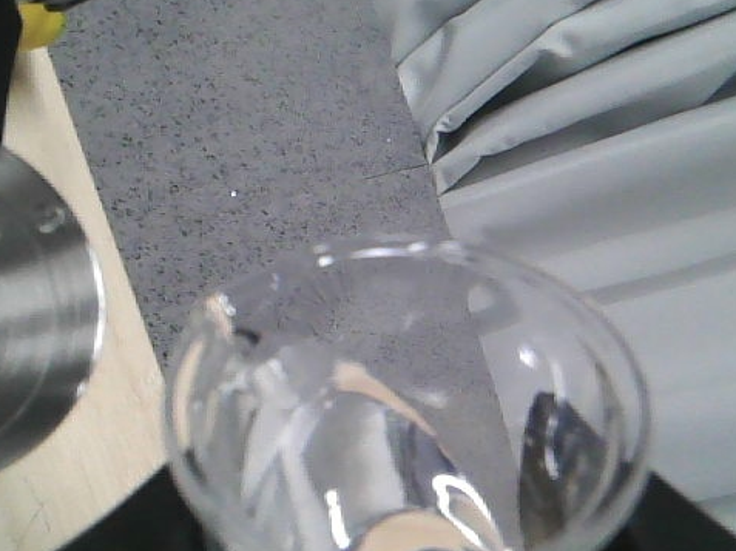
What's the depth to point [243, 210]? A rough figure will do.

It's 44 cm away.

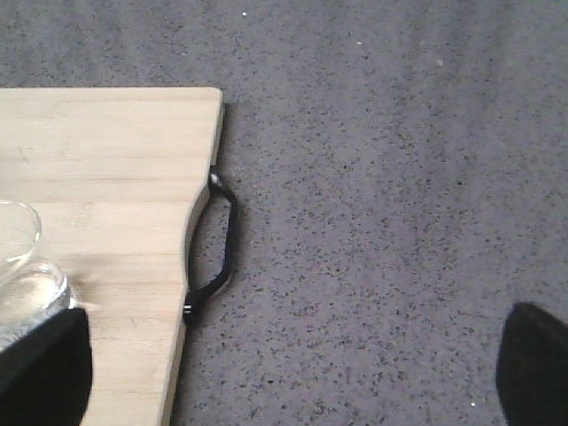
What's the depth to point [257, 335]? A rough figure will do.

It's 31 cm away.

